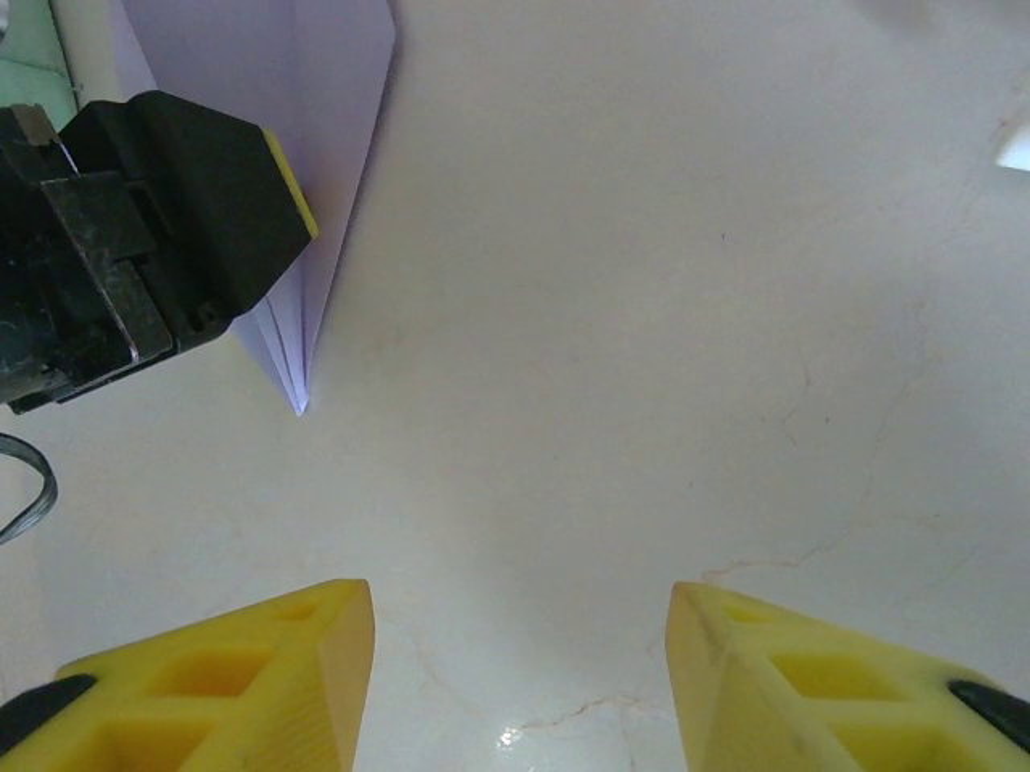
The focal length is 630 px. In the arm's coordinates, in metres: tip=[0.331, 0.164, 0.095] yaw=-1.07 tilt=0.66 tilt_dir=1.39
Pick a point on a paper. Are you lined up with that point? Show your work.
Paper: at (298, 68)
Going straight down, the gripper lands at: (685, 497)
Gap right in the picture ≈ -0.141 m
Gap up in the picture ≈ 0.139 m
Picture right, in the arm's axes = (cos(yaw), sin(yaw)) = (cos(-1.07), sin(-1.07)) = (0.480, -0.877)
Picture up, in the arm's axes = (-sin(yaw), cos(yaw)) = (0.877, 0.480)
Move = gap right × picture right + gap up × picture up = -0.141 × (0.480, -0.877) + 0.139 × (0.877, 0.480) = (0.054, 0.190) m
Target = tip + move = (0.331, 0.164) + (0.054, 0.190) = (0.385, 0.354) m
Distance to move = √(0.054² + 0.190²) = 0.198 m
Lined up (within 0.02 m)? 0.198 ≥ 0.02, so no
